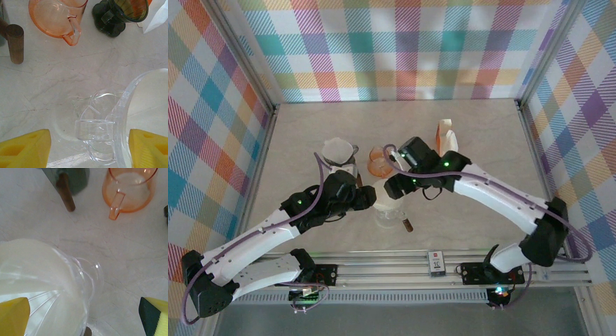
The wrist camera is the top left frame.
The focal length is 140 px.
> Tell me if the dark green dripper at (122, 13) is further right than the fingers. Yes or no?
yes
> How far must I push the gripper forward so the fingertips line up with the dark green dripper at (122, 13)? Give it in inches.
9.0
